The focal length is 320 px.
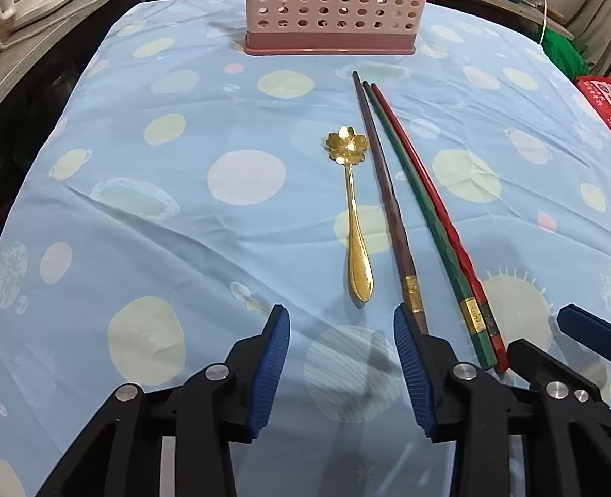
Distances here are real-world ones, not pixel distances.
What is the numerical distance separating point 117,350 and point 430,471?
161mm

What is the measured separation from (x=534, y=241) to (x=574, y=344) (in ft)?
0.248

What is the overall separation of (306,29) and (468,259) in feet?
0.820

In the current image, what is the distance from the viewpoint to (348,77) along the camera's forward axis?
25.0 centimetres

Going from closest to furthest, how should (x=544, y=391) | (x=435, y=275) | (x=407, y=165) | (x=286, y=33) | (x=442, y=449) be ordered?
(x=544, y=391)
(x=442, y=449)
(x=435, y=275)
(x=407, y=165)
(x=286, y=33)

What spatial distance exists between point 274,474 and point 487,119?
30.0cm

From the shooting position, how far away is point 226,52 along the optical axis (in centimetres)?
27.0

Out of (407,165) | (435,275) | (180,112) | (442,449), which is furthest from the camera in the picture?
(180,112)

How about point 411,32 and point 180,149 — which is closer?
point 180,149

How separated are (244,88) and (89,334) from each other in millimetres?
214

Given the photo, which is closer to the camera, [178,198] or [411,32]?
[178,198]

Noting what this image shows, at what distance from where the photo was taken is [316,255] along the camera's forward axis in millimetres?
165

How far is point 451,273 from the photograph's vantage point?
160 mm

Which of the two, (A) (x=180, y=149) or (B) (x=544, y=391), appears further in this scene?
(A) (x=180, y=149)

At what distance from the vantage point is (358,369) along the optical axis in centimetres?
13.8

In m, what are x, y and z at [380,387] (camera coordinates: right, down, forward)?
(0.033, 0.065, 0.134)

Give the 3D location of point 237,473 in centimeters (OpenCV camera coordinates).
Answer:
(-3.3, 10.0, 11.3)

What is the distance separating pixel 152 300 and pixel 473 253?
0.591 ft

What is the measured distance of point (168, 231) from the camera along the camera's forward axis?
16.9cm

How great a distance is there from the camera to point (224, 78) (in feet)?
0.805

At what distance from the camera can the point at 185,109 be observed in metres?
0.223

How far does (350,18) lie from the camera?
0.794 ft

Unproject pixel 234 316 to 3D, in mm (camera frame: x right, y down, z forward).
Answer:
(-35, 33, 149)
